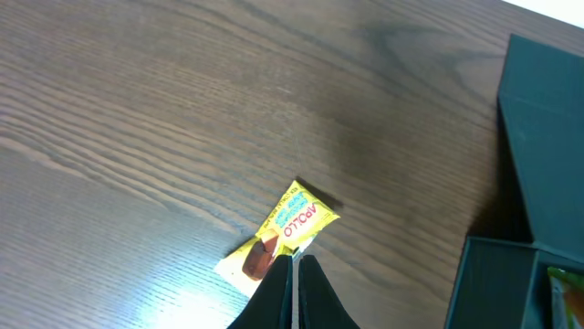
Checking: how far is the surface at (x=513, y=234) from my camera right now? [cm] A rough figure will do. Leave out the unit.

30

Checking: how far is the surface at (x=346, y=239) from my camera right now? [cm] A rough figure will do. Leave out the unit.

29

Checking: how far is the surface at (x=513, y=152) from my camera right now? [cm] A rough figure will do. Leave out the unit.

27

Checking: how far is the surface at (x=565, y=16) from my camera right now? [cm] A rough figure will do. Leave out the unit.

34

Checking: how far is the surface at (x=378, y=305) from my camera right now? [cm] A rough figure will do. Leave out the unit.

29

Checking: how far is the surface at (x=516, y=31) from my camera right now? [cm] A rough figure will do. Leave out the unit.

34

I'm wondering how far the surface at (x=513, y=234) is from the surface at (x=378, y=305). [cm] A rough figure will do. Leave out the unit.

16

